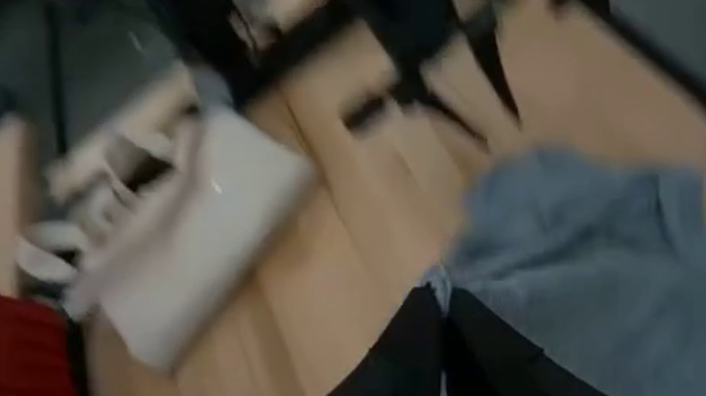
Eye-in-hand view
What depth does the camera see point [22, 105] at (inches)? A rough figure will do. 115 in
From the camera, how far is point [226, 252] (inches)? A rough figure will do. 22 in
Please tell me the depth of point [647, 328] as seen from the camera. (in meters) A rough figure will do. 0.35 m
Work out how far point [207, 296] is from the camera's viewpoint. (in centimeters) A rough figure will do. 55 cm
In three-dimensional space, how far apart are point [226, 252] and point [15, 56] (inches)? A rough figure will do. 134 in
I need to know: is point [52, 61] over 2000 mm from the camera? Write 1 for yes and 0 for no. 1
